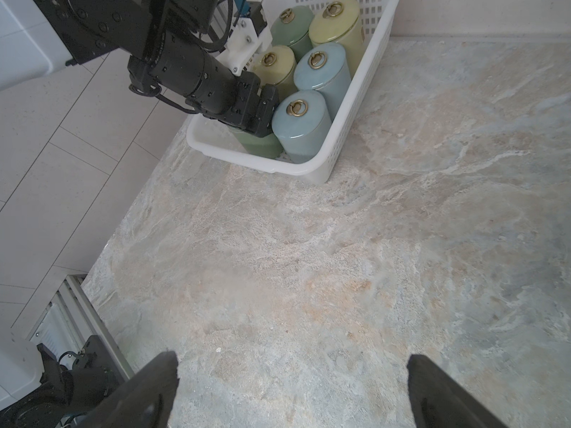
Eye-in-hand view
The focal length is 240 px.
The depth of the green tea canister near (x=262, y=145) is 40.9 centimetres.
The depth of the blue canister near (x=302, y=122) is 33.5 centimetres.
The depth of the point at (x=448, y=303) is 26.7 centimetres.
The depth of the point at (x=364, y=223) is 34.4 centimetres.
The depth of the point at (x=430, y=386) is 8.0 centimetres.
